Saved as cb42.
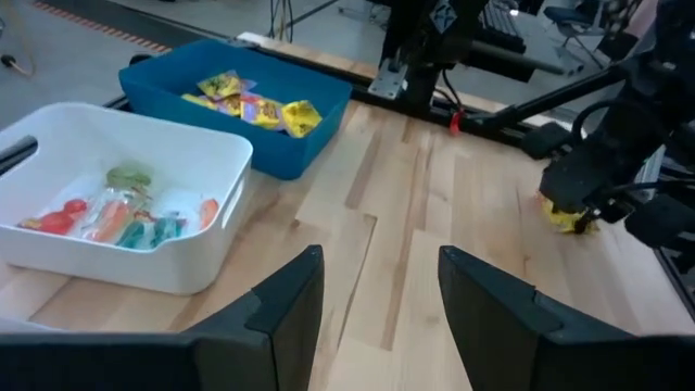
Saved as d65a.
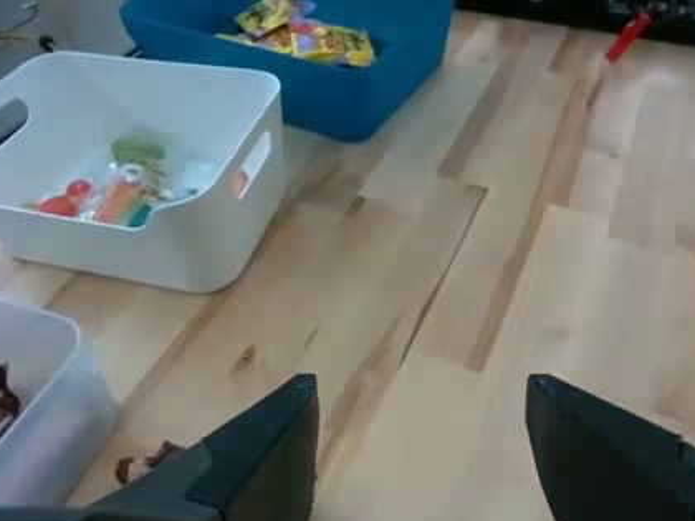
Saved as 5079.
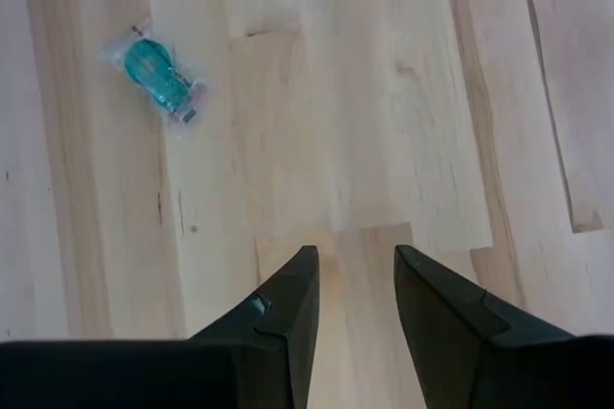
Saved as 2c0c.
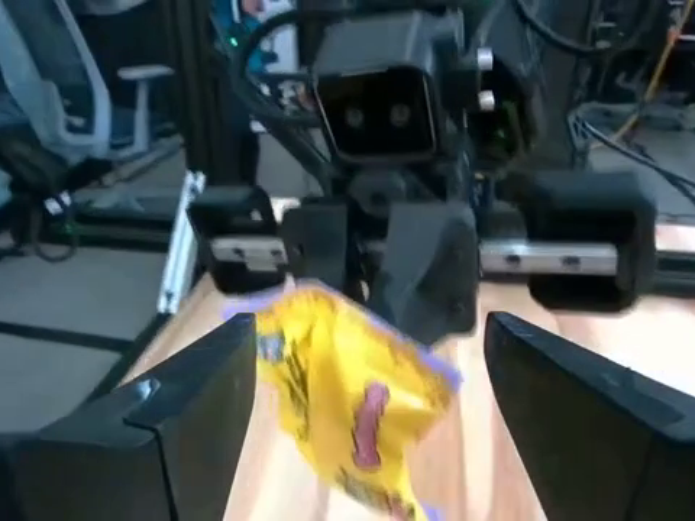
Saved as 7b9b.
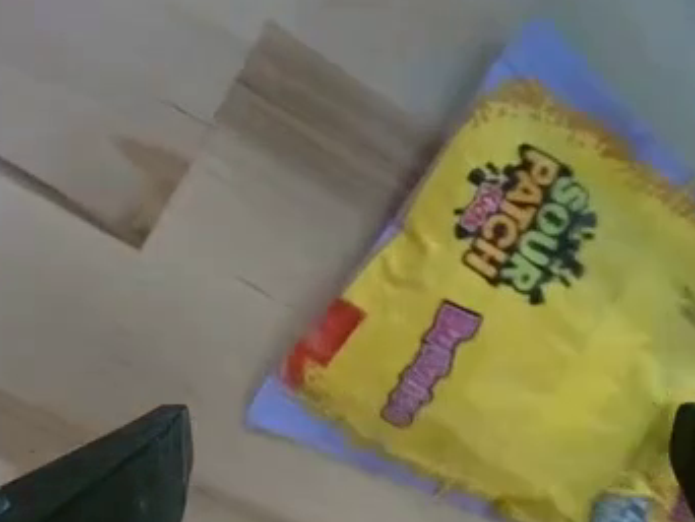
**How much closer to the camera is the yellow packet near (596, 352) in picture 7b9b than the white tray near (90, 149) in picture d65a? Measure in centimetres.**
30.2 cm

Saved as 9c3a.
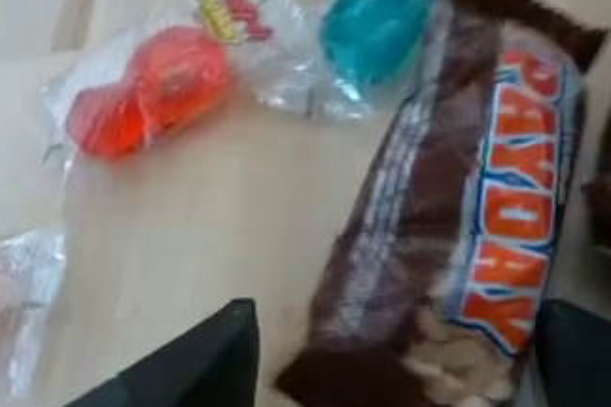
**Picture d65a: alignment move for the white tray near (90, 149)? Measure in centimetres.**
Left: 23.9 cm and up: 2.5 cm

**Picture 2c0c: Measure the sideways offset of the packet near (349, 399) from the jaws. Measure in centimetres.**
Left: 0.8 cm

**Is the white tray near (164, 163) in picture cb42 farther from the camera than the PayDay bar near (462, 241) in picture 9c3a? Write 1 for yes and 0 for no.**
1

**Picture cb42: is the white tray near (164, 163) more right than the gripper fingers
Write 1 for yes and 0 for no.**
0

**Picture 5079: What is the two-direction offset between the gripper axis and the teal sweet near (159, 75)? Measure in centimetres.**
Left: 10.8 cm and up: 5.0 cm

